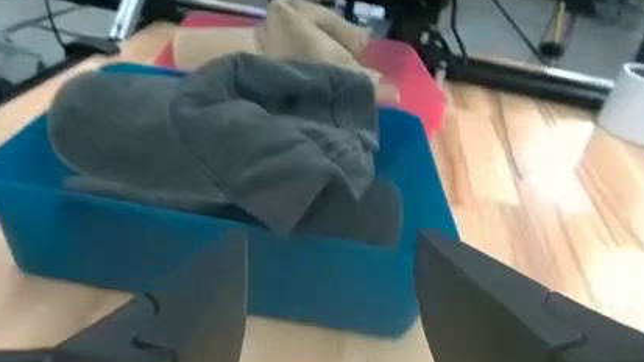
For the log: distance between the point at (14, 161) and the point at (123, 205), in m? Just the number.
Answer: 0.086
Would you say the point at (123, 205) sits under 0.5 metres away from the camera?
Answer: Yes.
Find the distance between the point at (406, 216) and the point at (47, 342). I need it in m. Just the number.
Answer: 0.227
